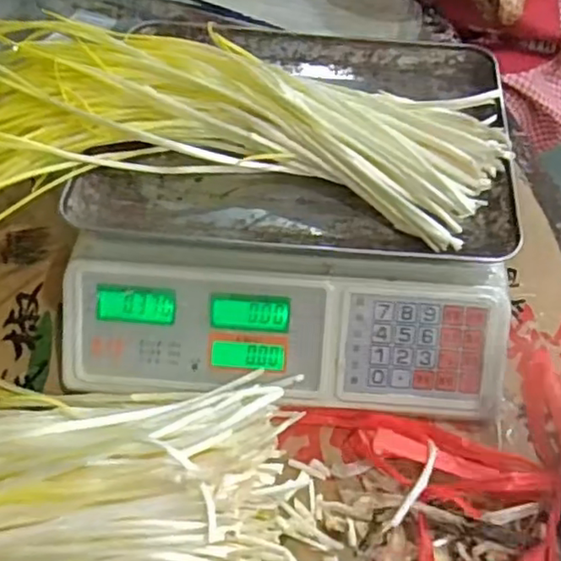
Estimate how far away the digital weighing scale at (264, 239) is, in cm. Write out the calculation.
Opposite edges: (60, 211), (519, 214)
Actual span ≈ 38.1 cm
Apparent span = √((519 - 60)² + (214 - 211)²) = 459 px
Focal length ≈ 630 px
Distance = focal length × actual span / apparent span = 630 × 38.1 / 459 = 52.3 cm
